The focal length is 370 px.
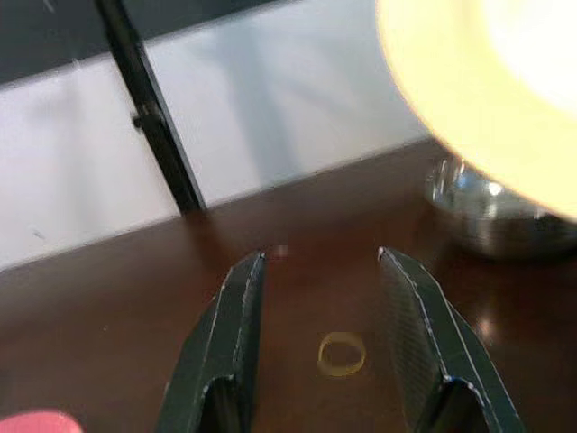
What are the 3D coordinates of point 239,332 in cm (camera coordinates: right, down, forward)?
(-1.0, 2.3, 7.3)

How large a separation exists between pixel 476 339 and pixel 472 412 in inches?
0.56

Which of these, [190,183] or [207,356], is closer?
[207,356]

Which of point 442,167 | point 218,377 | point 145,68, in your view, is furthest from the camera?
point 145,68

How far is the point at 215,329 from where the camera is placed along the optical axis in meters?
0.074

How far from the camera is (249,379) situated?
0.075 metres

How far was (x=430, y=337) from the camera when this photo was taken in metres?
0.072

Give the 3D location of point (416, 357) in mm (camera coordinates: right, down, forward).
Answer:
(27, 30, 77)

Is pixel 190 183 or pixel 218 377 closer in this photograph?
pixel 218 377

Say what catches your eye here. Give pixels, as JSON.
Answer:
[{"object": "silver bowl", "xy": [506, 231]}, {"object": "small rubber band", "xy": [342, 354]}]

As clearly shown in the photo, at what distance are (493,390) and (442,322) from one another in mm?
15

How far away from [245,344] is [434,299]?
1.64 inches

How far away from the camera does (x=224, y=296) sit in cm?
8.2

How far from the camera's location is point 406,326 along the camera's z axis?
0.084 meters

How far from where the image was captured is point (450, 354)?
0.225 feet

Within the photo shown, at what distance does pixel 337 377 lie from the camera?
11.91 inches

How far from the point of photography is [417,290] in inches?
3.23

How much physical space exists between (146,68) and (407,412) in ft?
2.458
